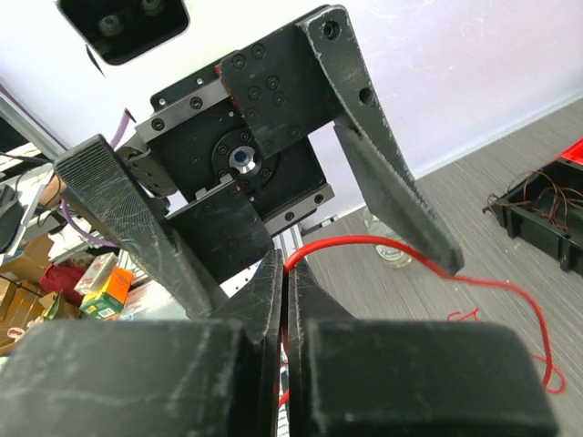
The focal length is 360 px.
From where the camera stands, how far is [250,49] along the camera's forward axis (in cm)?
15.3

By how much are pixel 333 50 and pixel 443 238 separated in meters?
0.089

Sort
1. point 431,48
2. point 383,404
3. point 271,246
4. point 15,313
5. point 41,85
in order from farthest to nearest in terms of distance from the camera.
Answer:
point 15,313 → point 431,48 → point 41,85 → point 271,246 → point 383,404

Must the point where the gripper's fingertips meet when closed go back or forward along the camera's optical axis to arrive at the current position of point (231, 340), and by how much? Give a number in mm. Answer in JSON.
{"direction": "back", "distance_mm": 111}

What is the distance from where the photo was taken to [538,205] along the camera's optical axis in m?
0.583

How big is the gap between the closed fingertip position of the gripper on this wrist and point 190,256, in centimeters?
4.3

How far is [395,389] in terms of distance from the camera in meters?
0.031

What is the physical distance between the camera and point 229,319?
0.079 meters

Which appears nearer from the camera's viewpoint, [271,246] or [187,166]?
[187,166]

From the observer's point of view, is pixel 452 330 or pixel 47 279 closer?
pixel 452 330

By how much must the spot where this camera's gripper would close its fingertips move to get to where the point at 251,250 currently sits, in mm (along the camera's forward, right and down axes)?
(46, -20, 0)

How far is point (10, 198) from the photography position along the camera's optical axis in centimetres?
59.9

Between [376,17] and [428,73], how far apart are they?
15.5 cm

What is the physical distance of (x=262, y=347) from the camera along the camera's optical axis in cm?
4.6

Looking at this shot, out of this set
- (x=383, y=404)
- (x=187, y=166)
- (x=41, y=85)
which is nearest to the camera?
(x=383, y=404)

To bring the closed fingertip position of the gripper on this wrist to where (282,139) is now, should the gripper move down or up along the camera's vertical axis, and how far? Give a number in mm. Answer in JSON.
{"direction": "up", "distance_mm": 56}

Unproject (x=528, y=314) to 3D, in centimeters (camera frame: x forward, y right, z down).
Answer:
(48.6, 32.5, 13.3)

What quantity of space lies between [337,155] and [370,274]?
0.881 ft

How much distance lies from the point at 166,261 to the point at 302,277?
0.064 meters

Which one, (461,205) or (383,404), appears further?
(461,205)

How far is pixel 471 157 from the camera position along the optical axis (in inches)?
28.56

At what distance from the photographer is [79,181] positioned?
14.0cm

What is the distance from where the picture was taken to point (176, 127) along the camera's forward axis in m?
0.171

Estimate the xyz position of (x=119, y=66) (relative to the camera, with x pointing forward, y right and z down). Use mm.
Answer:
(161, -79, -69)

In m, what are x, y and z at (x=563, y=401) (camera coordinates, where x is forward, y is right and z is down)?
(0.410, 0.313, 0.213)

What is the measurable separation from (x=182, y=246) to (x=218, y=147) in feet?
0.179

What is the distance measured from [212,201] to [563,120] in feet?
2.552
